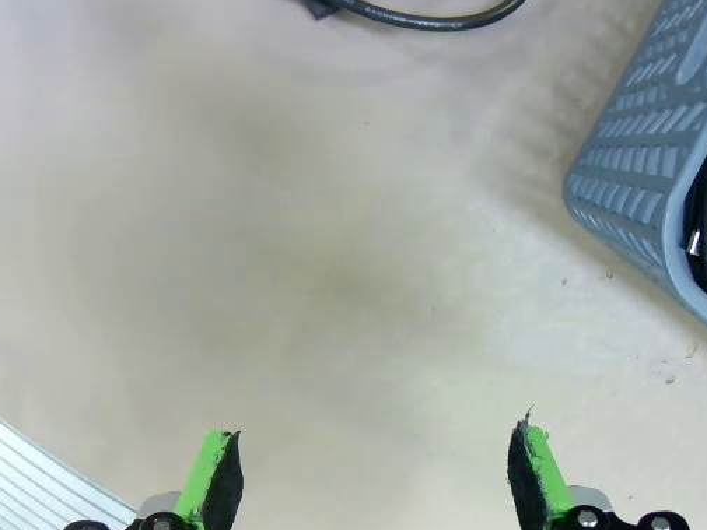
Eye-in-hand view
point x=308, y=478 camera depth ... 11.3 in
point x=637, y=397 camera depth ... 10.2 in
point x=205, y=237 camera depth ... 10.2 in
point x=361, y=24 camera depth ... 9.0 in
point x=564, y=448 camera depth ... 10.6 in
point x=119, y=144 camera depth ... 9.9 in
